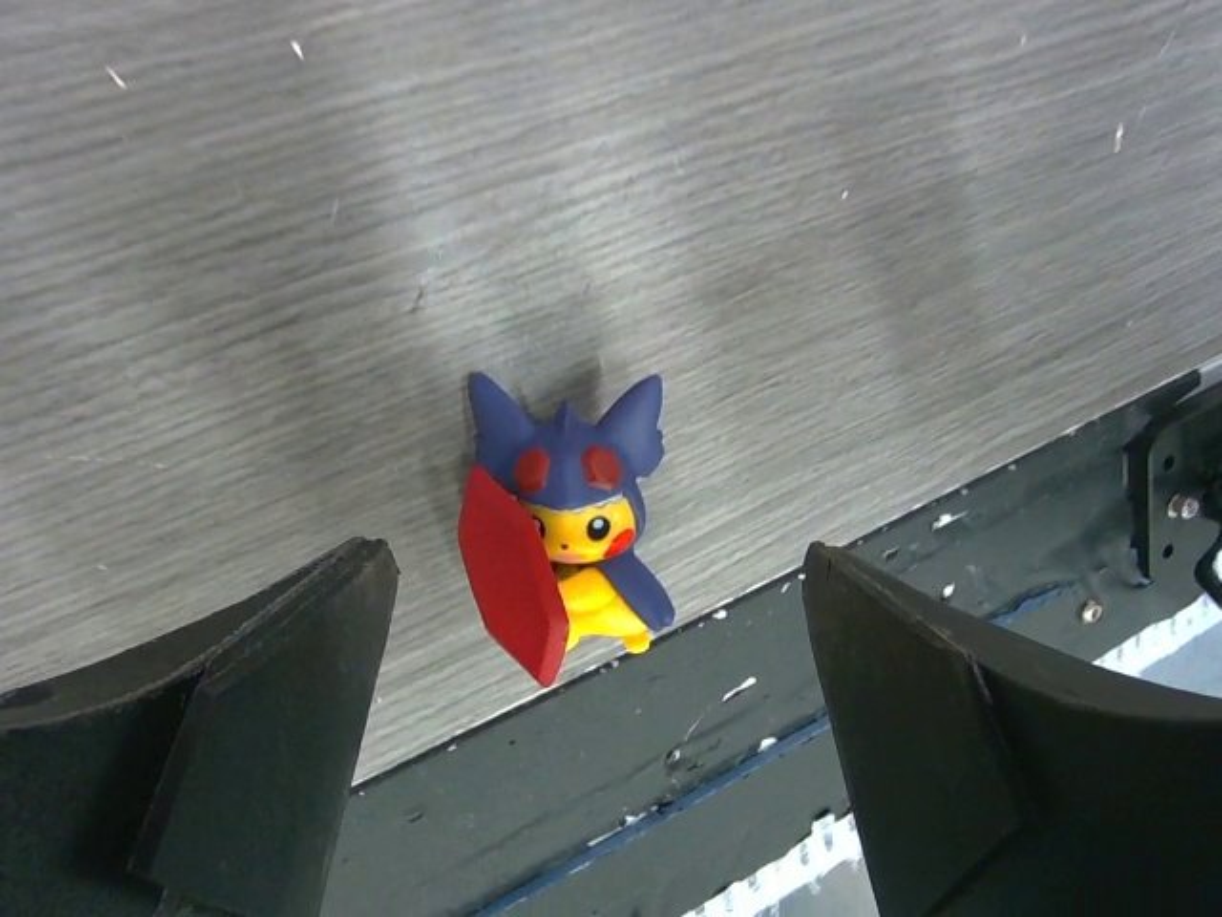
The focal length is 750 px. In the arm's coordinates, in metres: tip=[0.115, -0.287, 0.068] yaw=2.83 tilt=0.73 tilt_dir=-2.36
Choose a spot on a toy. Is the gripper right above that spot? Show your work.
Toy: pixel (554, 505)
Spot straight below the gripper: (561, 523)
Offset right in the picture ≈ -0.001 m
Offset up in the picture ≈ 0.004 m
Picture right, in the arm's axes = (cos(yaw), sin(yaw)) = (cos(2.83), sin(2.83)) = (-0.952, 0.307)
Picture up, in the arm's axes = (-sin(yaw), cos(yaw)) = (-0.307, -0.952)
Move = offset right × picture right + offset up × picture up = -0.001 × (-0.952, 0.307) + 0.004 × (-0.307, -0.952) = (0.000, -0.004) m
Goal = tip + move = (0.115, -0.287) + (0.000, -0.004) = (0.115, -0.291) m
Length of the move = √(0.000² + (-0.004)²) = 0.004 m
Lined up (within 0.02 m)? 0.004 < 0.02, so yes
